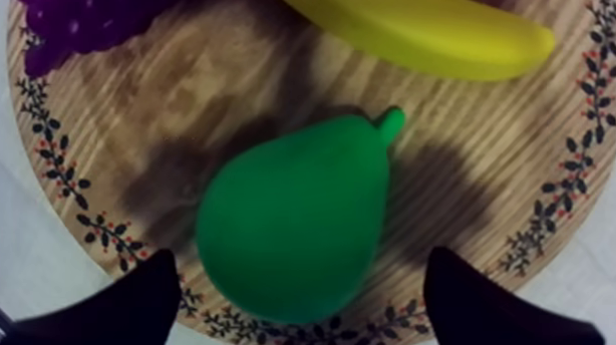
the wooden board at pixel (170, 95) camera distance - 15.7 cm
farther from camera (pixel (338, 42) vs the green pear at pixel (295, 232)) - Pixel (338, 42)
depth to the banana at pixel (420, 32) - 11.3 cm
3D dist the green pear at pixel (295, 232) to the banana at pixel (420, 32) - 7.3 cm
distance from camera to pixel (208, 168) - 16.5 cm
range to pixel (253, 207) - 11.8 cm
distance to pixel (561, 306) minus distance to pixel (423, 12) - 7.0 cm
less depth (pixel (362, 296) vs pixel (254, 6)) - Pixel (254, 6)
